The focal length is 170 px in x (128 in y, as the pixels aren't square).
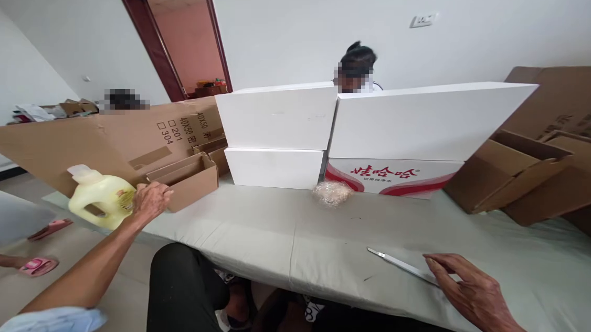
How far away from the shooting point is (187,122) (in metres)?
0.646

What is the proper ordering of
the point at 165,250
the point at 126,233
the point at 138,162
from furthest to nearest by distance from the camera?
the point at 138,162
the point at 165,250
the point at 126,233

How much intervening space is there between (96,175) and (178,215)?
28.4cm

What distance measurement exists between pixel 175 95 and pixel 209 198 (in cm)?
218.4

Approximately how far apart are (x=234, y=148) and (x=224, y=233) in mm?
380

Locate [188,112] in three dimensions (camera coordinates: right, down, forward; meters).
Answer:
(-0.445, -0.299, 0.634)

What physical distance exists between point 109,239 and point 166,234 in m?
0.213

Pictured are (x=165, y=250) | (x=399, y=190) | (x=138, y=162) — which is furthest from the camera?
(x=399, y=190)

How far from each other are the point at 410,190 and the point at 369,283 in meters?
0.417

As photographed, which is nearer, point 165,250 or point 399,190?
point 165,250

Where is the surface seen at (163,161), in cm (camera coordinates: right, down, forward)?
(-53.2, -2.8, 57.5)

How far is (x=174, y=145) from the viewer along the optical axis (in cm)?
61.3

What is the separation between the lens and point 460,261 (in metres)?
0.367

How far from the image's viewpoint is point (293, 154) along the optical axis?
0.579 m

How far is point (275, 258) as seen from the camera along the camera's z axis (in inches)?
16.18

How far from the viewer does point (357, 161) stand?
0.592 meters

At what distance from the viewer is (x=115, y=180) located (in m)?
0.402

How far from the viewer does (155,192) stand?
35.0cm

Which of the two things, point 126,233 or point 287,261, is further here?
point 287,261

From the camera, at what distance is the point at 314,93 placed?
1.532 feet

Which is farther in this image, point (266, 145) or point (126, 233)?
point (266, 145)

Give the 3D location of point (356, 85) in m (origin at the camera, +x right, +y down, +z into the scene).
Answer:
(0.349, -0.636, 1.149)

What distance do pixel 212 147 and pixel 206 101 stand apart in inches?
10.83
